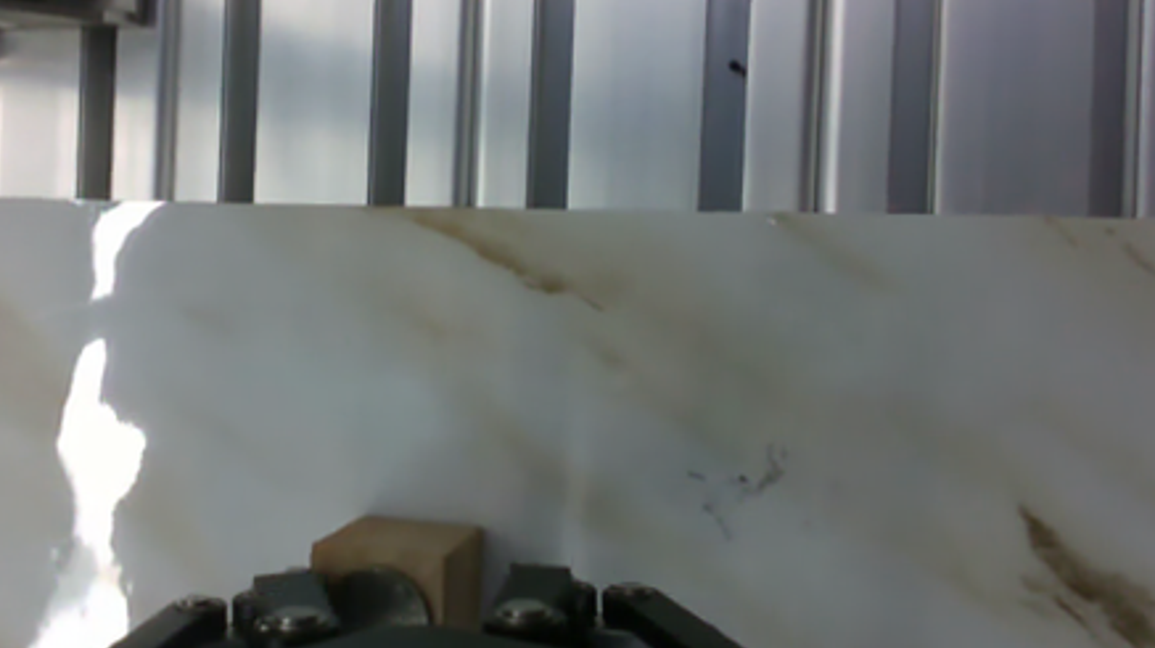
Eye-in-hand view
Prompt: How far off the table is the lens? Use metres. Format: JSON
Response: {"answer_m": 0.281}

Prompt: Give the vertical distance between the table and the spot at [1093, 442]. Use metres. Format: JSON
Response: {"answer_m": 0.000}

